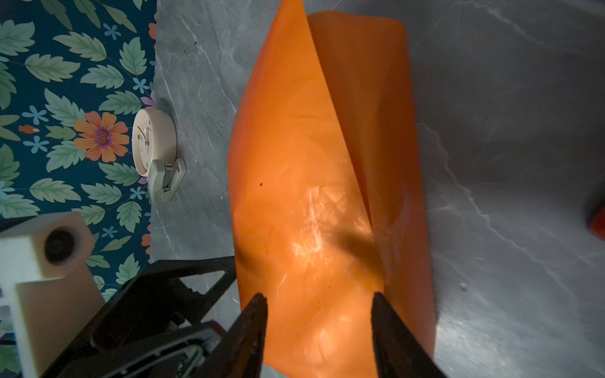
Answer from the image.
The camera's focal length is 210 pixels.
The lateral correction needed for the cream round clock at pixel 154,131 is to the left.
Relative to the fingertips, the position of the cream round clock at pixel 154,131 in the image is higher.
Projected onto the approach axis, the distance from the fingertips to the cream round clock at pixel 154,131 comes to 32.6 cm.
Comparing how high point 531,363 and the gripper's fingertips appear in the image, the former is lower.
